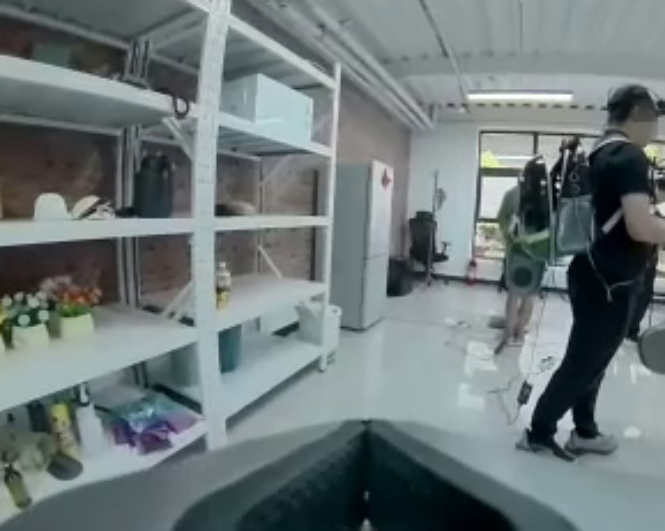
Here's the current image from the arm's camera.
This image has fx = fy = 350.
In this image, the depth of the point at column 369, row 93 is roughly 3.92 m.
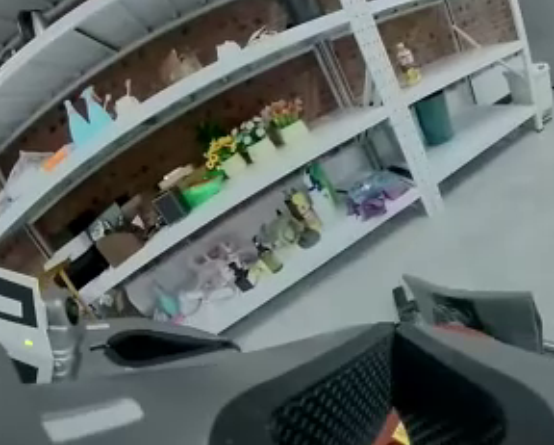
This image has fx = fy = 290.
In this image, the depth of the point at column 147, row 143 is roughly 1.62 m.
